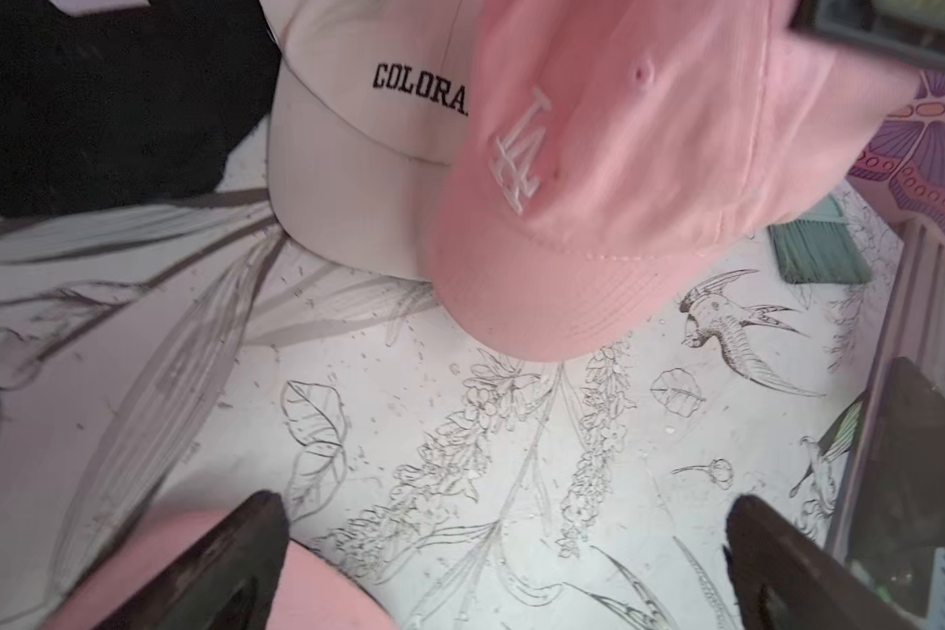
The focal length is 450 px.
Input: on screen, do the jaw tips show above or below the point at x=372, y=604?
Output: The jaw tips appear above the point at x=372, y=604 in the picture.
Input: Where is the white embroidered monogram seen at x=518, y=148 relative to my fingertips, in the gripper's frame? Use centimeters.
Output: It's 0.3 cm right, 5.4 cm up and 7.9 cm forward.
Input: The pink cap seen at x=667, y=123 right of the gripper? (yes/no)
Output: Yes.
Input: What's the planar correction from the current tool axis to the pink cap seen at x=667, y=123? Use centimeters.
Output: The in-plane displacement from the gripper axis to the pink cap seen at x=667, y=123 amounts to 4.1 cm right and 6.5 cm up.
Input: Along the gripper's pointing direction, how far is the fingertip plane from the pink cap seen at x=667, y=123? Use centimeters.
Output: 5.9 cm or so.
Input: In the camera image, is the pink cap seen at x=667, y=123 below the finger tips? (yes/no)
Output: No.
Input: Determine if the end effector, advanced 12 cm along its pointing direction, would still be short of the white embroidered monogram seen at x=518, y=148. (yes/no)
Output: No.
